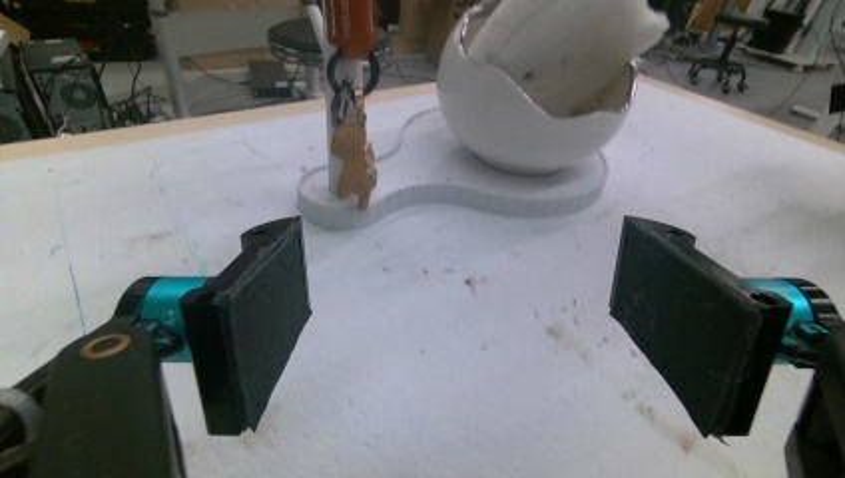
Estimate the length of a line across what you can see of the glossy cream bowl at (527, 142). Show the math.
Real span ≈ 12.3 cm
Opposite edges: (441, 64), (611, 136)
Span in the image = √((611 - 441)² + (136 - 64)²) = 185 px
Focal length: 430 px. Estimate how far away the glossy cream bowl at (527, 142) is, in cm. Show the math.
Depth = focal length · real span / span in the image = 430 · 12.3 / 185 = 28.6 cm
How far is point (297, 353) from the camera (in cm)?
19.2
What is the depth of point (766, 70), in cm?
352.2
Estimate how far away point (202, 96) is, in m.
2.01
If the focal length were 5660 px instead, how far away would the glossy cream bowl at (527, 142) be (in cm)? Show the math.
Depth = focal length · real span / span in the image = 5660 · 12.3 / 185 = 376.3 cm
